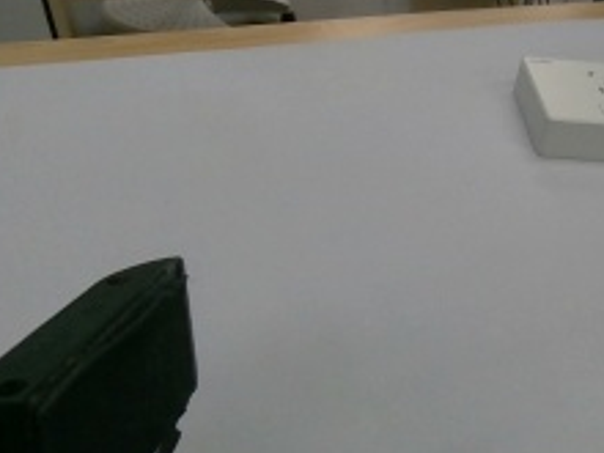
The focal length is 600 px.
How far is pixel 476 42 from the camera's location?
462mm

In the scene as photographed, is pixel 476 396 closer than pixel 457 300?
Yes

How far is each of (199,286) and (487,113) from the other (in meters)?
0.220

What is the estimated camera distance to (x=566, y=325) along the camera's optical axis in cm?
22.6

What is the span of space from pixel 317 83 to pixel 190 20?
1.625 meters

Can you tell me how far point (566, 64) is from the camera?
37.0 centimetres

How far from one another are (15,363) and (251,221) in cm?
21.8

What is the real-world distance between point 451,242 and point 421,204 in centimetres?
3.2

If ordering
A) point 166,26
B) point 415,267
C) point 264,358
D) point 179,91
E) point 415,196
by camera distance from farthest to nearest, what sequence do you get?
point 166,26 > point 179,91 > point 415,196 > point 415,267 > point 264,358

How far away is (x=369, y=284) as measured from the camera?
24.9 centimetres

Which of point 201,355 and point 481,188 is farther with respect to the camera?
point 481,188

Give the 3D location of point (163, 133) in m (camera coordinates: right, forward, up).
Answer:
(-0.075, 0.348, 0.052)

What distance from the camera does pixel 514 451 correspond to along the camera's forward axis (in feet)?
0.603

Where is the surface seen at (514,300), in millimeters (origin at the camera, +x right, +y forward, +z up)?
(89, 239, -31)

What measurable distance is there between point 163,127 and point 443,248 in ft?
0.584

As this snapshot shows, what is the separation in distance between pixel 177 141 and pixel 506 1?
1.568 metres

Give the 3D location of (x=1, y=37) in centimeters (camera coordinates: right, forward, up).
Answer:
(-62.7, 139.0, 40.1)

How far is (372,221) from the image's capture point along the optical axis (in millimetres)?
283

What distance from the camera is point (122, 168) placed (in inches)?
12.61

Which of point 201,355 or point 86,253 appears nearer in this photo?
point 201,355

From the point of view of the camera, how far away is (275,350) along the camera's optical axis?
8.77 inches

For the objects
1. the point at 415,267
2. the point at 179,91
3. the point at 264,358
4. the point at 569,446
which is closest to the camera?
the point at 569,446

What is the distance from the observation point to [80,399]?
0.067 meters
